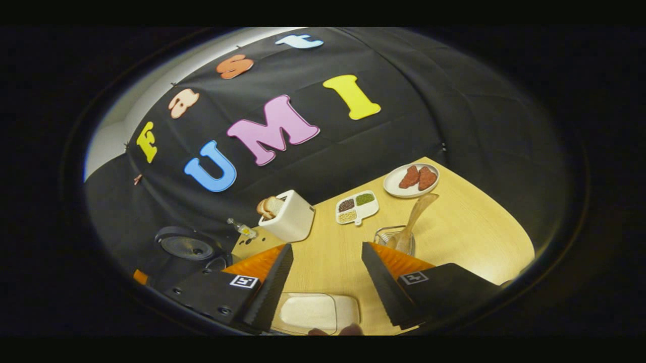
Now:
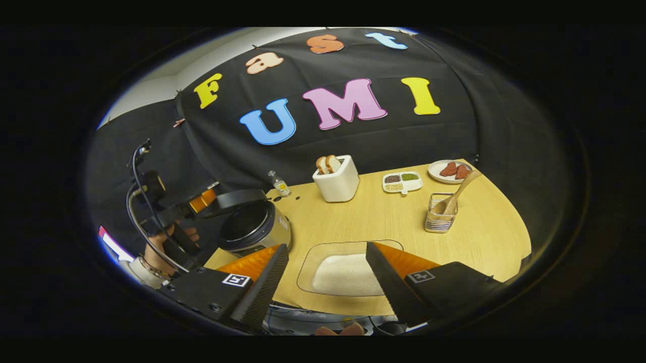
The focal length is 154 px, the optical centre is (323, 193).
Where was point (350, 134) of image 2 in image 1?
[289, 163]
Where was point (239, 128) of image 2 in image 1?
[188, 179]
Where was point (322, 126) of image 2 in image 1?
[258, 162]
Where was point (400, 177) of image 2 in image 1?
[355, 201]
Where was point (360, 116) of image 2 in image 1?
[292, 141]
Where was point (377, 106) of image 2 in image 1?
[305, 124]
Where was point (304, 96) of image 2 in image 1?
[228, 133]
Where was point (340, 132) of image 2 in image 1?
[280, 164]
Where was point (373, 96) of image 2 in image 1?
[297, 114]
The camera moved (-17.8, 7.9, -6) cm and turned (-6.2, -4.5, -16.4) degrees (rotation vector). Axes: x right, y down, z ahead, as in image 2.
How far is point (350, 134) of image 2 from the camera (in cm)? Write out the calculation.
In image 1: (289, 163)
Lens distortion: too large to triangulate
Estimated depth ≈ 71.0 cm
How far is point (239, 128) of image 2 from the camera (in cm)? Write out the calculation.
In image 1: (188, 179)
Lens distortion: too large to triangulate
Estimated depth ≈ 77.3 cm
